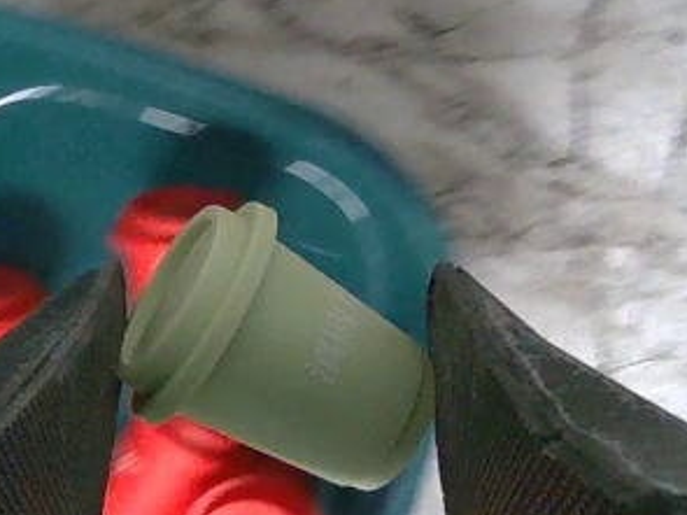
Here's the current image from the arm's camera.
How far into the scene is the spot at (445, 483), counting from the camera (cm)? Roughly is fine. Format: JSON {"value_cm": 14}
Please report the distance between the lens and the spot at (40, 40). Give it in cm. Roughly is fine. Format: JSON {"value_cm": 19}
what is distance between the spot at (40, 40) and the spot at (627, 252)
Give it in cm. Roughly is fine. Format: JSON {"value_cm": 17}
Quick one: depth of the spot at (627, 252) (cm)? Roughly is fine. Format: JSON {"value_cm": 26}
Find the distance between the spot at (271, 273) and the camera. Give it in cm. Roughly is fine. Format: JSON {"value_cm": 13}
